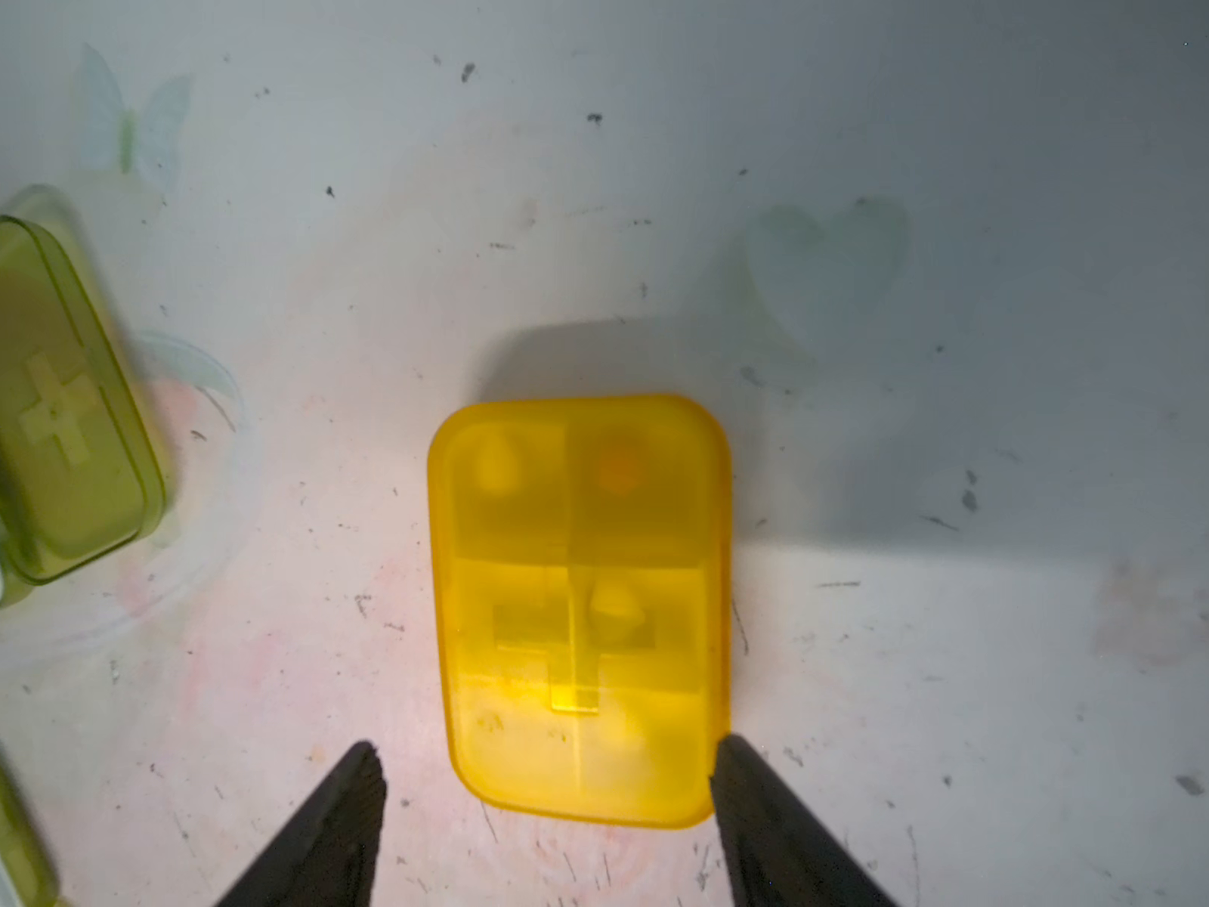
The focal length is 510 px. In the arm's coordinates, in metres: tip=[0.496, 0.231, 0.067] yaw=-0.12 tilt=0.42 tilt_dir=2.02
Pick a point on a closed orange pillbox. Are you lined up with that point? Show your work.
Closed orange pillbox: pixel (580, 613)
Going straight down, the gripper lands at: (559, 695)
Offset right in the image ~ 0.005 m
Offset up in the image ~ 0.019 m
Image right, in the arm's axes = (cos(yaw), sin(yaw)) = (cos(-0.12), sin(-0.12)) = (0.993, -0.120)
Image up, in the arm's axes = (-sin(yaw), cos(yaw)) = (0.120, 0.993)
Move = offset right * image right + offset up * image up = 0.005 * (0.993, -0.120) + 0.019 * (0.120, 0.993) = (0.007, 0.018) m
Target = tip + move = (0.496, 0.231) + (0.007, 0.018) = (0.503, 0.249) m
Length of the move = sqrt(0.007**2 + 0.018**2) = 0.019 m
Lined up (within 0.02 m)? 0.019 < 0.02, so yes
